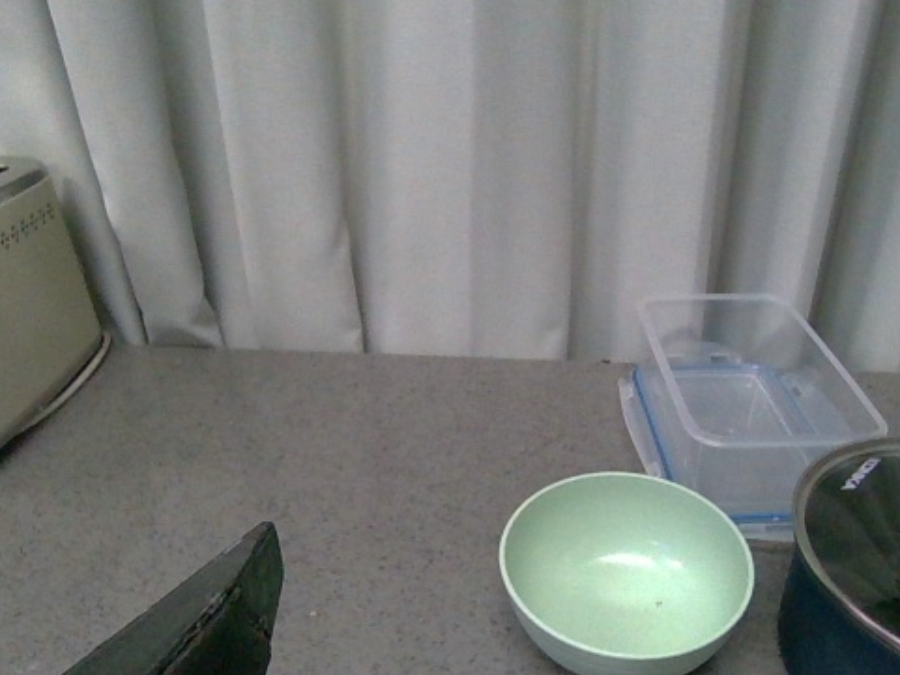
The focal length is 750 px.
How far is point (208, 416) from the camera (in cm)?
61.0
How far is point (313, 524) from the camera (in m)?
0.496
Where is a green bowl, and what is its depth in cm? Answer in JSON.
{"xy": [627, 571], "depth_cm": 44.3}
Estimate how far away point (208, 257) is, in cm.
66.4
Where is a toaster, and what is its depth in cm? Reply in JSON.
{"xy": [8, 328], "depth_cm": 55.3}
